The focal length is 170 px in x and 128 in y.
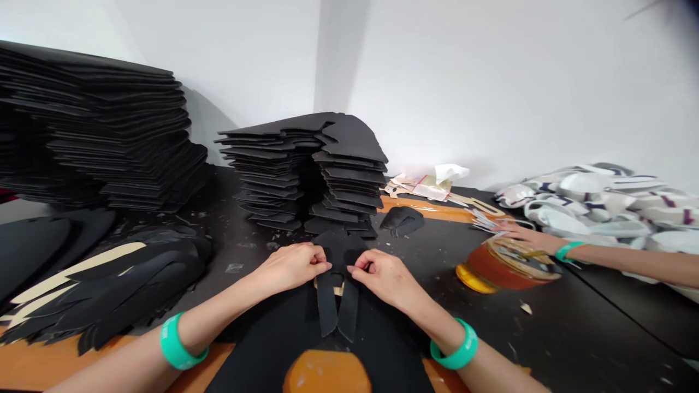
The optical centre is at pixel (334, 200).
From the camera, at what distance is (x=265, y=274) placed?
0.214m

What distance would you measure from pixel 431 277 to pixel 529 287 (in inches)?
5.04

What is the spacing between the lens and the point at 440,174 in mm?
542

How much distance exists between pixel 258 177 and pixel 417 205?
0.469m

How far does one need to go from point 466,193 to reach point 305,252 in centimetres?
71.6

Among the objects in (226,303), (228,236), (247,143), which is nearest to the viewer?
(226,303)

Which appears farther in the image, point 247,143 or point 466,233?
point 466,233

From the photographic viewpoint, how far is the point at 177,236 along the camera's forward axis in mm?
299

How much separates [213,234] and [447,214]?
0.614m

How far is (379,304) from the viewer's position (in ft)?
0.876

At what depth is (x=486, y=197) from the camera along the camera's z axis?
674 mm

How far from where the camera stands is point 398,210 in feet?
1.668

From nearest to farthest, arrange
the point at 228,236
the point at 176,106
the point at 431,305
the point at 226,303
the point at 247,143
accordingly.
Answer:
the point at 226,303 → the point at 431,305 → the point at 247,143 → the point at 228,236 → the point at 176,106

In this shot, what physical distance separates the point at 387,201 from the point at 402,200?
54mm

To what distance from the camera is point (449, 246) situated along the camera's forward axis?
40.2 centimetres

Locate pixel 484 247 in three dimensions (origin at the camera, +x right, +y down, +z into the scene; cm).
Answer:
(24.5, 10.1, 28.1)

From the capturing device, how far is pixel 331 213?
1.096 feet

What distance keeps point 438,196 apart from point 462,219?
0.112m

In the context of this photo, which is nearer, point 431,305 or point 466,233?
point 431,305

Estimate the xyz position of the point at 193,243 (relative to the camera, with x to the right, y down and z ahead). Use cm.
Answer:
(-24.1, 9.8, 29.4)

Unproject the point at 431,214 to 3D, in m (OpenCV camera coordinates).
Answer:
(0.289, 0.058, 0.513)

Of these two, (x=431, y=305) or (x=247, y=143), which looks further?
(x=247, y=143)

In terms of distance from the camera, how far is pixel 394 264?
252 mm
